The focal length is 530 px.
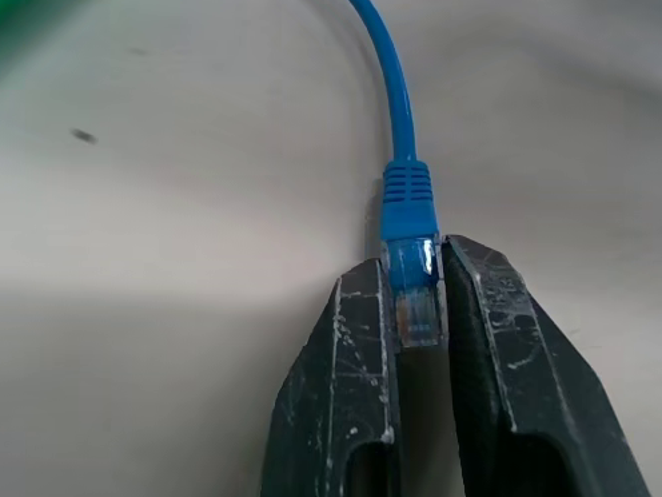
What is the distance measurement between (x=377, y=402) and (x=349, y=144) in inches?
2.79

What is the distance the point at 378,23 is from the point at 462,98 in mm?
27

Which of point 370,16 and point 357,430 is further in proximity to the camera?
point 370,16

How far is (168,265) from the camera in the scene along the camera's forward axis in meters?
0.102

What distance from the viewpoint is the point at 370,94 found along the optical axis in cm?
12.6

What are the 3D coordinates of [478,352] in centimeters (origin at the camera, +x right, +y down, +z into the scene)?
(1.9, 1.4, 6.8)

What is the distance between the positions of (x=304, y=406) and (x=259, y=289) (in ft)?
0.133

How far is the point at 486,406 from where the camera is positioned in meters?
0.063

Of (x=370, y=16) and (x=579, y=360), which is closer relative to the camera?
(x=579, y=360)

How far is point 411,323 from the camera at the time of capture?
0.087m

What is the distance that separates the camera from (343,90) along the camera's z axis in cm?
12.6

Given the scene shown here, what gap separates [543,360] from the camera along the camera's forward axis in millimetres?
64

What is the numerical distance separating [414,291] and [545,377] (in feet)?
0.100

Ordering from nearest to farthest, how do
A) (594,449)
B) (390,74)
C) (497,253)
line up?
(594,449), (497,253), (390,74)

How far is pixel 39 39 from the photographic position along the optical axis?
0.431 ft

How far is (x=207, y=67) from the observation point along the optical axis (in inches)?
5.10

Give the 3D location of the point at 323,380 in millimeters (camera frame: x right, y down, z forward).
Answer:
(-1, 16, 65)

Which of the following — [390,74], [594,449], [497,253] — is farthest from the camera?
[390,74]

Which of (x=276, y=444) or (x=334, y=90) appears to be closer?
(x=276, y=444)

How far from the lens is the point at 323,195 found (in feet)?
0.367

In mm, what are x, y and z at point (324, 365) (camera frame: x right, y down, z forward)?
(-1, 15, 66)

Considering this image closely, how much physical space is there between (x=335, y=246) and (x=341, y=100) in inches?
1.54

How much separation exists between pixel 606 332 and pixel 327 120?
0.074 m
